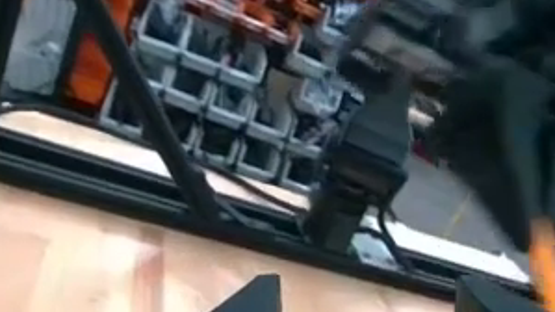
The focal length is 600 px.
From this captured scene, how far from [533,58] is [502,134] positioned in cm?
5.2

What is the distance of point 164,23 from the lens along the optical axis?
2065 mm

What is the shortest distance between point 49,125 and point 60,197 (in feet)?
0.434

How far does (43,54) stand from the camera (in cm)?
253.1

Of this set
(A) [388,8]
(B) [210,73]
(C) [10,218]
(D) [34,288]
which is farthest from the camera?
(B) [210,73]

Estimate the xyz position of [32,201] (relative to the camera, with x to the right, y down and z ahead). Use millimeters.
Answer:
(-210, 40, 524)

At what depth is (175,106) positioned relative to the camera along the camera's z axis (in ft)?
6.821

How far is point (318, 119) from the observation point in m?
2.248

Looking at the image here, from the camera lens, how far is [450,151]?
0.918ft

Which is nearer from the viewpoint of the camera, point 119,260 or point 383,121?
point 119,260

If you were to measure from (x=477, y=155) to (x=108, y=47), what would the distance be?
343 mm

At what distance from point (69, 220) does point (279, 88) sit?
5.585 feet

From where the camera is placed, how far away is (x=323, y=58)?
213.9 centimetres

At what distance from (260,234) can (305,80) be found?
5.262 feet

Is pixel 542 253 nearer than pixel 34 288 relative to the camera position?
Yes

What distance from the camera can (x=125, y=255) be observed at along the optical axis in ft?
1.656

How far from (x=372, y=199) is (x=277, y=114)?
5.334 feet

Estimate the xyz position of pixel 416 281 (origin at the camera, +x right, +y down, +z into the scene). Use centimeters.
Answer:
(15.5, 13.9, 65.1)

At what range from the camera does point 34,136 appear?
58.9 centimetres

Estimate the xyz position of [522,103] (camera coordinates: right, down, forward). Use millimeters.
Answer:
(106, -23, 256)

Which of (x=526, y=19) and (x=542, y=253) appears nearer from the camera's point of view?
(x=542, y=253)

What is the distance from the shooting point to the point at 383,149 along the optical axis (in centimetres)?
58.1

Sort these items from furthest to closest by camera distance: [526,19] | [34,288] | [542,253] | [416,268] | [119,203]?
1. [416,268]
2. [119,203]
3. [34,288]
4. [526,19]
5. [542,253]
